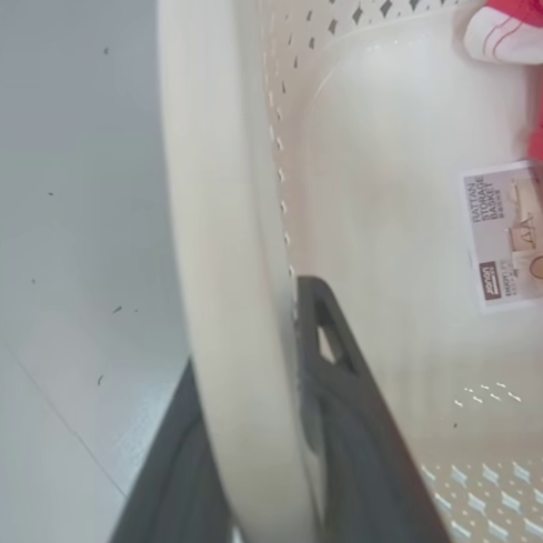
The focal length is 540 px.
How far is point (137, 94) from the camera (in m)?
0.23
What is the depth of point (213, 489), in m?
0.06
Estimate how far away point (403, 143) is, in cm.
22.7
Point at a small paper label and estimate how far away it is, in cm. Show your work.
Position in the image: (532, 238)
Endpoints: (517, 163), (542, 298)
Apparent size = sqrt((542 - 517)**2 + (298 - 163)**2) = 137 px
Actual size ~ 5.6 cm
Distance from the camera = focal length * actual size / apparent size = 540 * 5.6 / 137 = 22.1 cm
